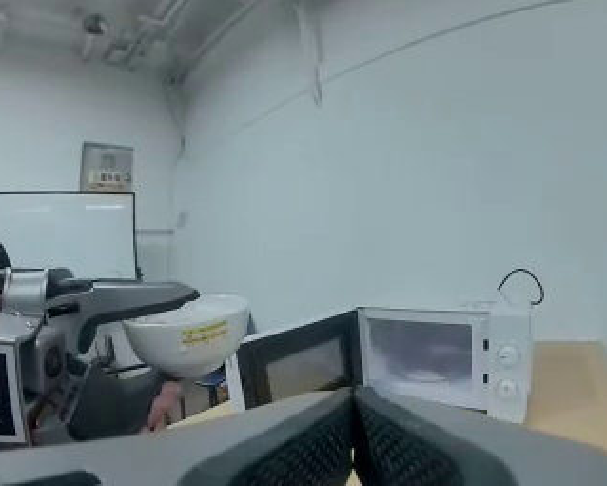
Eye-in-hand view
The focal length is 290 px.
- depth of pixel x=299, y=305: 160 cm.
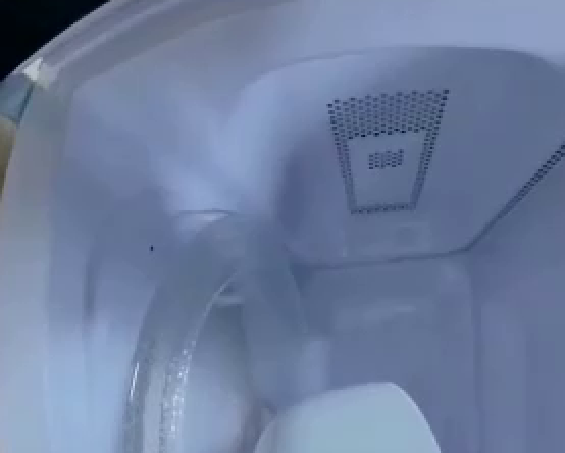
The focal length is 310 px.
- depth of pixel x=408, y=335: 26 cm.
